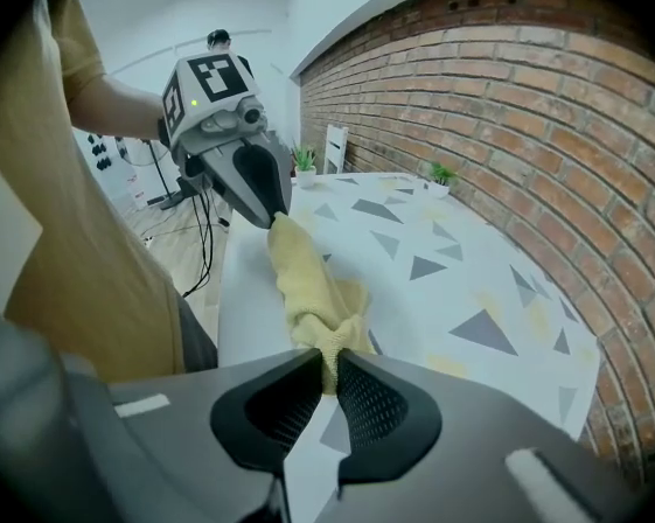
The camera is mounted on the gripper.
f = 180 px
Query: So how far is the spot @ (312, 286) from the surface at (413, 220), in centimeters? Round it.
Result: Around 31 centimeters.
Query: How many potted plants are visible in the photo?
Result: There are two potted plants visible.
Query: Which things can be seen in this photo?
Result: The photo shows two grippers, a yellow cloth, a table with a triangle pattern, potted plants, a white chair, a brick wall, cables and people.
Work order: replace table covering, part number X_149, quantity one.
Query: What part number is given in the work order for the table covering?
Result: X_149
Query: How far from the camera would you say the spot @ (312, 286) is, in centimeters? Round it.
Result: Around 13 centimeters.
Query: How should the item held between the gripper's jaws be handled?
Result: It should be gripped firmly enough not to slip and moved gently, without pulling hard against the other device holding it.
